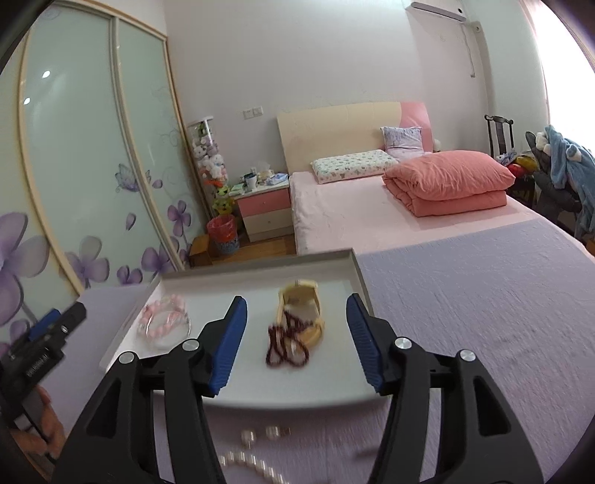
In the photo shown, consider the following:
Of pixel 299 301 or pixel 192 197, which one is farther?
pixel 192 197

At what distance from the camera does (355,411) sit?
0.146 m

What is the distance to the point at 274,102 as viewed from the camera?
173.9 cm

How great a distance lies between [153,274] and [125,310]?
106.7 centimetres

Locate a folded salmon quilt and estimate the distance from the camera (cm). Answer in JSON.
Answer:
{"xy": [446, 182], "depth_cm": 86.4}

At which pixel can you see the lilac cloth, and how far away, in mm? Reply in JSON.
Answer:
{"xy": [483, 317], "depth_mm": 184}

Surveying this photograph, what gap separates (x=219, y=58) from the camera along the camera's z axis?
4.871 ft

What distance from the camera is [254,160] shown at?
1983 mm

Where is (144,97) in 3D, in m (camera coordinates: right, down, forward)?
(-1.123, -1.062, 1.158)

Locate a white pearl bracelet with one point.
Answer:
(253, 465)

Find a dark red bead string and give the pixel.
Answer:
(286,344)

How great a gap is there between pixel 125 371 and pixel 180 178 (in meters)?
1.966

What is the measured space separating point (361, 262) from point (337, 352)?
0.153 m

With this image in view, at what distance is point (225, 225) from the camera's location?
1.790m

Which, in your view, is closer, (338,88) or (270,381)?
(270,381)

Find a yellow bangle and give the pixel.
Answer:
(301, 298)

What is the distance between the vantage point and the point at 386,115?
5.731ft

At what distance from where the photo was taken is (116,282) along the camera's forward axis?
2.879 ft

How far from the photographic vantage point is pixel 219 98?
168.3 cm

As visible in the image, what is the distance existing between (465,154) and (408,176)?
41.4 centimetres

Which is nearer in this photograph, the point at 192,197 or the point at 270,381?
the point at 270,381

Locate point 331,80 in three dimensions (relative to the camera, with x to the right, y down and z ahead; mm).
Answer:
(307, -1428, 1649)
